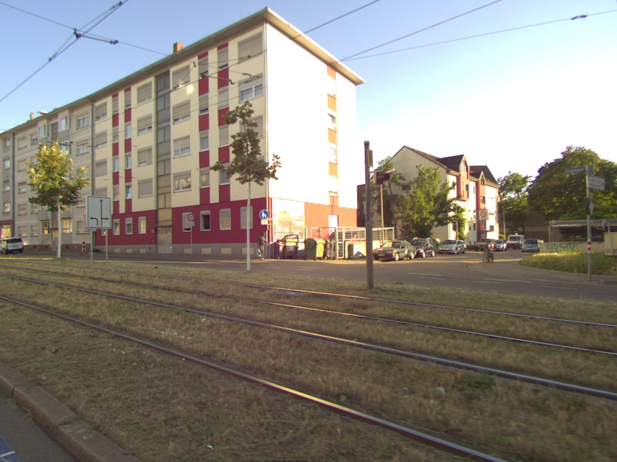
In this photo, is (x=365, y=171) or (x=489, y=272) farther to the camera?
(x=489, y=272)

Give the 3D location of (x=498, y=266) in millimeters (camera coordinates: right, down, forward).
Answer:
(9176, 1683, 19422)

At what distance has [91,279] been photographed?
1101 cm

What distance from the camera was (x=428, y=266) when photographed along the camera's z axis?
20460 mm

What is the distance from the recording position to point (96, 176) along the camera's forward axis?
37.5 meters

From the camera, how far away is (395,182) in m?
58.4

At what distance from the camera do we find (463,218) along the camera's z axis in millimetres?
54827

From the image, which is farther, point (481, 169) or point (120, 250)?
point (481, 169)

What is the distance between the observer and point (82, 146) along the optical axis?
1543 inches

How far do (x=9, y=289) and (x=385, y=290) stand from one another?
9045 mm

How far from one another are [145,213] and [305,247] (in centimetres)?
1607

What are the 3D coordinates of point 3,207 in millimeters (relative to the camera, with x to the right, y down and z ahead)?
(-41469, -3089, 49401)

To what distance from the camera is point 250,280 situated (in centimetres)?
1068

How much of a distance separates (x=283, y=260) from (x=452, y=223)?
121 feet

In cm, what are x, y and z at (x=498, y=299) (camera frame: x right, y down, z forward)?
(364, 128, 770)

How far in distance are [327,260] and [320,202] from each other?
23.6 feet

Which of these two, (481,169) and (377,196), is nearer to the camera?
(377,196)

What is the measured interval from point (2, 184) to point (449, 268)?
189 ft

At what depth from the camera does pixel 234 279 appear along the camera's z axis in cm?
1086

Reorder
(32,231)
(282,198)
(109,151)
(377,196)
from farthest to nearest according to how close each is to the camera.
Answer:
(377,196), (32,231), (109,151), (282,198)

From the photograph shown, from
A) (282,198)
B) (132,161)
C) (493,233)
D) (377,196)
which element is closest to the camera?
(282,198)

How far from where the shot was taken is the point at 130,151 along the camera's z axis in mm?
34145

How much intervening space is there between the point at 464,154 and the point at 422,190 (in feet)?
48.8
